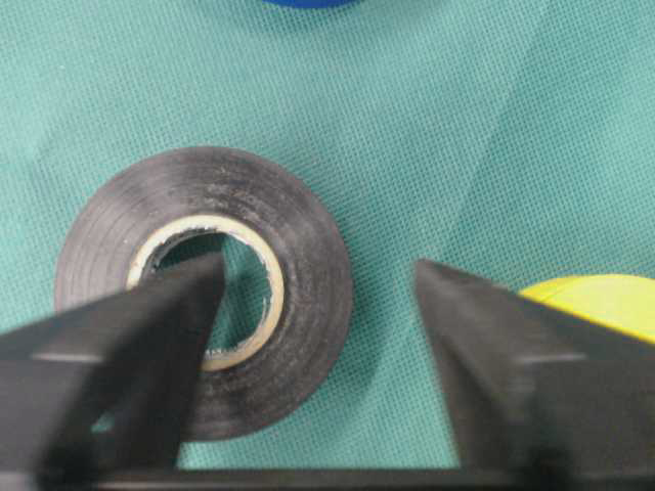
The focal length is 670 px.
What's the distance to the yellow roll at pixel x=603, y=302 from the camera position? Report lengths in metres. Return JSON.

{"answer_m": 0.167}

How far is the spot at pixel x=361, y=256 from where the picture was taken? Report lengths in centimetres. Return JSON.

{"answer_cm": 18.0}

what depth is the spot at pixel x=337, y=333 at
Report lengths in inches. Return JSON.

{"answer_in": 6.3}

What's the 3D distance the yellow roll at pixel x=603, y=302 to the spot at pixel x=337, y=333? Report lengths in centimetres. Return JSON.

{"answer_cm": 6.8}

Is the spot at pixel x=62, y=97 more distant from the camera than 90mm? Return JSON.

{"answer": true}

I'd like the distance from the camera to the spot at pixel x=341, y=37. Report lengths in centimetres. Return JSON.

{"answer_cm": 18.3}

